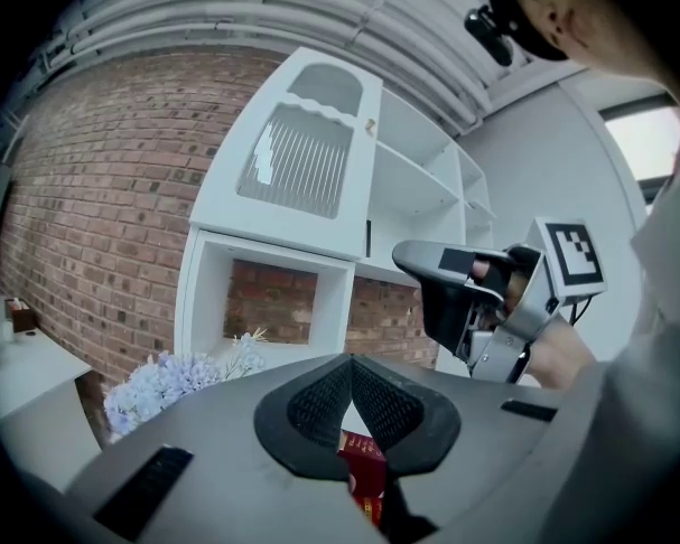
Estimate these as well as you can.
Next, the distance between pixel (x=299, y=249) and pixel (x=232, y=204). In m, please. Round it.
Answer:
About 0.13 m
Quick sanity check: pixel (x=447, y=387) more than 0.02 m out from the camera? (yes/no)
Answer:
Yes
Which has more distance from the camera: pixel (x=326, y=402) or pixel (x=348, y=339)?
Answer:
Pixel (x=348, y=339)
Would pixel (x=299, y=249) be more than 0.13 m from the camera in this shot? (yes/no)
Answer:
Yes
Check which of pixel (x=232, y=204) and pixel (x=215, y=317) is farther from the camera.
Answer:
Pixel (x=215, y=317)
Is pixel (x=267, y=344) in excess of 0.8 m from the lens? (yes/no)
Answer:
No
